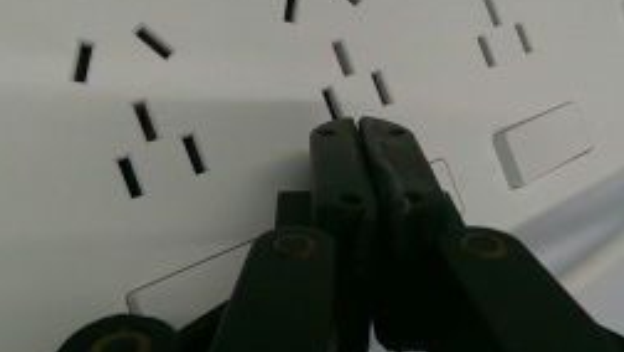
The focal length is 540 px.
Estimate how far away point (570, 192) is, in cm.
13.4
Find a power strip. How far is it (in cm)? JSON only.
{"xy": [70, 110], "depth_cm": 9.8}
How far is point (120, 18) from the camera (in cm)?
10.3
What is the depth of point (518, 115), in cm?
13.1
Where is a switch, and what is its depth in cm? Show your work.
Pixel: (548, 142)
Opposite edges: (530, 120), (554, 167)
Apparent size = sqrt((554 - 530)^2 + (167 - 120)^2) = 53 px
Real size: about 1.3 cm
Distance from the camera = focal length * real size / apparent size = 540 * 1.3 / 53 = 13.2 cm
